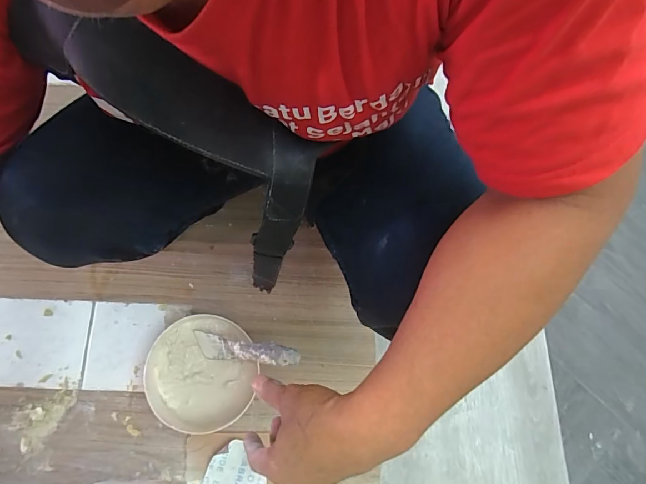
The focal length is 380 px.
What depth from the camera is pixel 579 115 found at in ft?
0.726

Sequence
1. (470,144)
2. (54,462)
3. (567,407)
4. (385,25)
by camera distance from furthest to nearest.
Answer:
(567,407) > (54,462) > (470,144) > (385,25)

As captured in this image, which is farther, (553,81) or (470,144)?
(470,144)

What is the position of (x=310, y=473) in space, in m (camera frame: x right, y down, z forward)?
(-0.011, 0.179, 0.296)

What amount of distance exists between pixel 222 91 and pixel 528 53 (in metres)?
0.192

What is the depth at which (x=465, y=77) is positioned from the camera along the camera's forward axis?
22.4cm

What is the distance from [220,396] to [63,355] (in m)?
0.288

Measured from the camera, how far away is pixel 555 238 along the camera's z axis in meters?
0.260

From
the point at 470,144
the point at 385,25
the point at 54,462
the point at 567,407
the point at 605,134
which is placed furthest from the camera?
the point at 567,407

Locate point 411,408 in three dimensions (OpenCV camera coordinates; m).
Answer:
(0.060, 0.116, 0.273)

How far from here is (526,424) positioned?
680mm

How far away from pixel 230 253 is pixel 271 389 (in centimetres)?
39.2

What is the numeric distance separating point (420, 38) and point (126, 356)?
0.661m

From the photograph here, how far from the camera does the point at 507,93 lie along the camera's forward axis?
22.0 centimetres

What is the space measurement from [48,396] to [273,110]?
2.102ft

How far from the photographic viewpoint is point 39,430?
58.7 centimetres

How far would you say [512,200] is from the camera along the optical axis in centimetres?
28.3

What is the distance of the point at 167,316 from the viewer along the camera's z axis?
667mm

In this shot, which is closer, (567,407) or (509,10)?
(509,10)

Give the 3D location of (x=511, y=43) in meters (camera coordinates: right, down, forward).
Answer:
(0.091, -0.098, 0.198)

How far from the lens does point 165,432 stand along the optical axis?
0.610 metres

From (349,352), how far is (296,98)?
513 millimetres

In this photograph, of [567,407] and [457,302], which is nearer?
[457,302]
